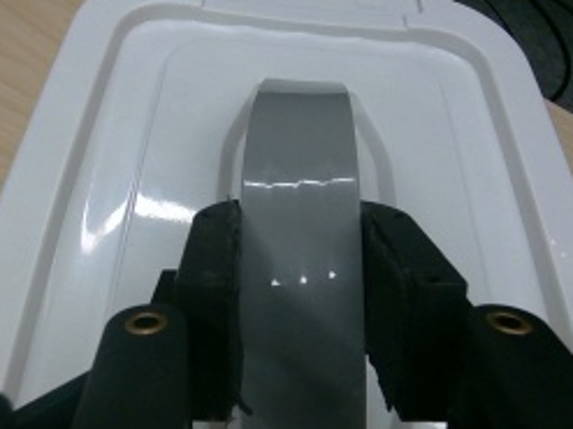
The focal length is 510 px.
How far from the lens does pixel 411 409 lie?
0.269ft

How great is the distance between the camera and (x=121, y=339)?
0.065m

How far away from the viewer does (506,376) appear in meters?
0.061

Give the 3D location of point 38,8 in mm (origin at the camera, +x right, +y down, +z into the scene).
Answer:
(-192, -160, 375)

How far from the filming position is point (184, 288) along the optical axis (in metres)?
0.074

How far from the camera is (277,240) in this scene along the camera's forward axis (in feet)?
0.316

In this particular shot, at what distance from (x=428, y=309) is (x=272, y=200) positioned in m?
0.038

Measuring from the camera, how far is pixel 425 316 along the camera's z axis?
0.250 ft

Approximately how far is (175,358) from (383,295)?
0.124 feet

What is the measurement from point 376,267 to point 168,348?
0.040 meters

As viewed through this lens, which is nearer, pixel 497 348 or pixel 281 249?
pixel 497 348

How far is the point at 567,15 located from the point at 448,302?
61.35 inches

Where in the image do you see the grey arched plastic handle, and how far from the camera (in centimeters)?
[300, 219], 9.8 centimeters

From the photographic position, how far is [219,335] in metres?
0.075

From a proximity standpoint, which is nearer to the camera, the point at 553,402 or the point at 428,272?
the point at 553,402

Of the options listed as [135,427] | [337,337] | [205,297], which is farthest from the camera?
[337,337]

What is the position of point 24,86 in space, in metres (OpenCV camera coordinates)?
(-0.186, -0.091, 0.344)

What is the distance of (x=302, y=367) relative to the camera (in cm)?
9.5
